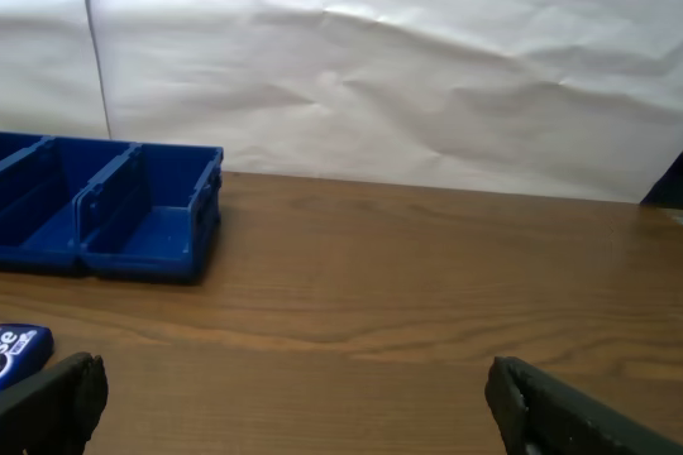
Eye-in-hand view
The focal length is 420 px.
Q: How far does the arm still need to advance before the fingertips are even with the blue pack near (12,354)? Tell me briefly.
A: The axial distance from the jaws to the blue pack near (12,354) is 12.2cm.
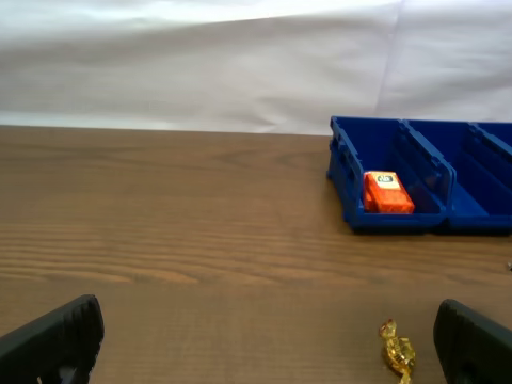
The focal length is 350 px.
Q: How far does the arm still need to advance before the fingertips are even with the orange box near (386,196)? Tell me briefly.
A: The axial distance from the jaws to the orange box near (386,196) is 27.0cm.
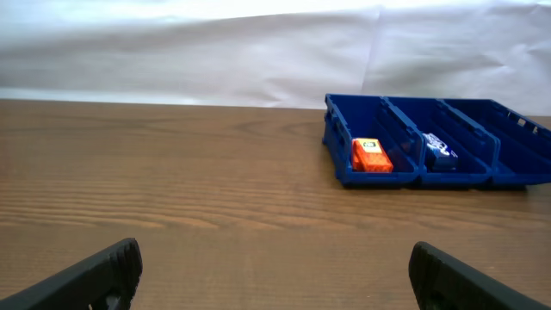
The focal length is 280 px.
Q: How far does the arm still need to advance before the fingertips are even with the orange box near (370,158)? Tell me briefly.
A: The axial distance from the jaws to the orange box near (370,158) is 27.0cm.
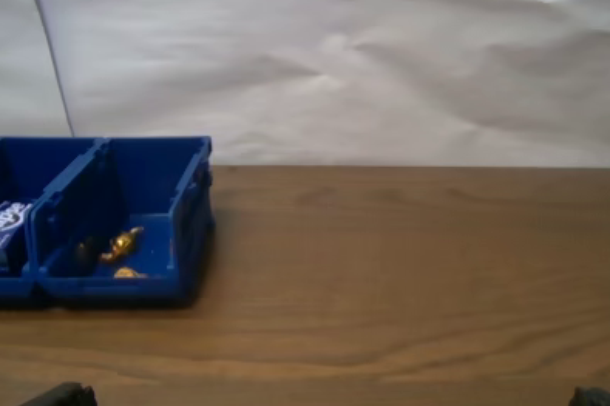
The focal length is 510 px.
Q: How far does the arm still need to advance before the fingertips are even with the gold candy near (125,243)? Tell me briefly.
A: The axial distance from the jaws to the gold candy near (125,243) is 30.7cm.
